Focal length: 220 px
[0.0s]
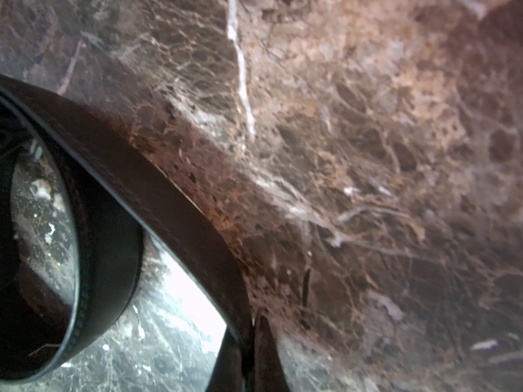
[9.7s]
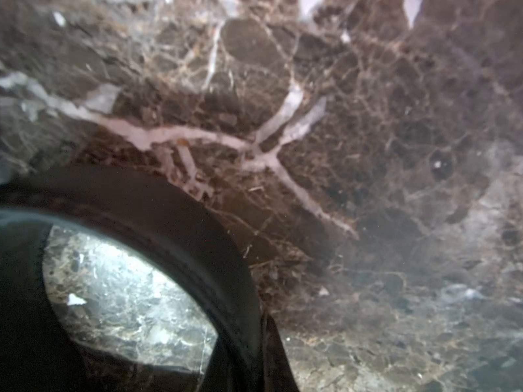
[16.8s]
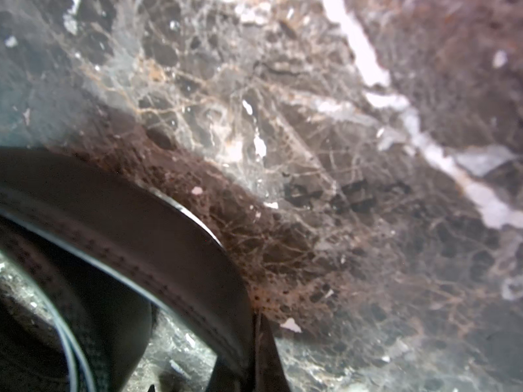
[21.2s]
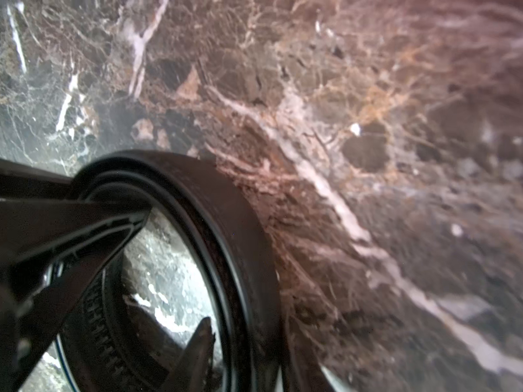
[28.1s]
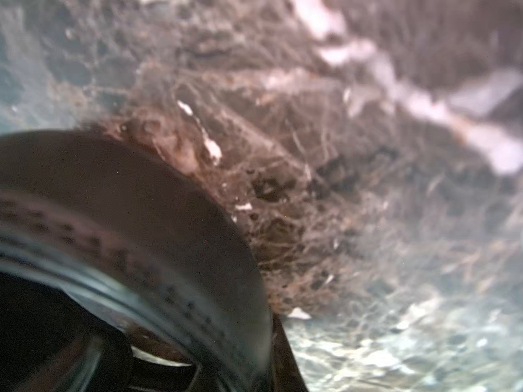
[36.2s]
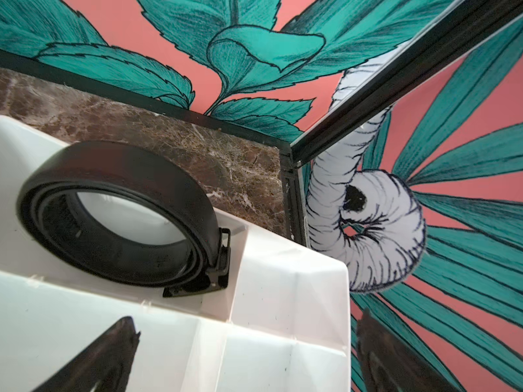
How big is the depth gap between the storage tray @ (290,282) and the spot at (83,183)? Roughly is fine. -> 159 millimeters behind.
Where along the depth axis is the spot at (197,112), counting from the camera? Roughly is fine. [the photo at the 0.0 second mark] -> Estimated at 101 millimeters.
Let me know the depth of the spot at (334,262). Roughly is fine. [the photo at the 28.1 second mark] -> Its depth is about 79 millimeters.
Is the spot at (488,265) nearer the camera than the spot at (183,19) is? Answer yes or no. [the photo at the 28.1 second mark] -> No
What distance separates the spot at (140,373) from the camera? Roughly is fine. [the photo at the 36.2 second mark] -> 165 millimeters, roughly.
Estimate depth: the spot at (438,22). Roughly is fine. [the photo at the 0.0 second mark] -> About 84 millimeters from the camera.
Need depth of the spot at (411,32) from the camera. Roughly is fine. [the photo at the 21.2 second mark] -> The camera is 82 millimeters from the spot at (411,32).
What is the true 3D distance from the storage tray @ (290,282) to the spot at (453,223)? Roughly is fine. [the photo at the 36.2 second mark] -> About 175 millimeters apart.
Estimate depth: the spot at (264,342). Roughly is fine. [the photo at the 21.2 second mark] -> 79 millimeters or so.
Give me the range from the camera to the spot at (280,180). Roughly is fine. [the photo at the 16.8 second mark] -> I'd say 79 millimeters.
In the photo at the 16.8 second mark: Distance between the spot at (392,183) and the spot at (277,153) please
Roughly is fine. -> Close to 38 millimeters.
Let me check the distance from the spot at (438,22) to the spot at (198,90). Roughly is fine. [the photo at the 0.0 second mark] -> It's about 93 millimeters.
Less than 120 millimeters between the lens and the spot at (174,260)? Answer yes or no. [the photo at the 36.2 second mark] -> No
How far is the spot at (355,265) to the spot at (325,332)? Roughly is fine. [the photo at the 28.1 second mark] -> Estimated: 36 millimeters.
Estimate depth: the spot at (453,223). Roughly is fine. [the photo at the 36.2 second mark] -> Its depth is about 236 millimeters.
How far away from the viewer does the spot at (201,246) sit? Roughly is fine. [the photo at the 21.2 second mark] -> About 75 millimeters.
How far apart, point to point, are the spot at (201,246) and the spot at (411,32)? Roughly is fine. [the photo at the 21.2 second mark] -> Just about 100 millimeters.
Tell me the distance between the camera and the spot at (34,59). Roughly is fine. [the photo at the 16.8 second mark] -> Estimated at 79 millimeters.
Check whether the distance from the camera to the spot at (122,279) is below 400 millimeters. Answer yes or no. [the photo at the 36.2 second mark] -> Yes
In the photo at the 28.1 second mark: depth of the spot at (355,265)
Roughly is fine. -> I'd say 79 millimeters.
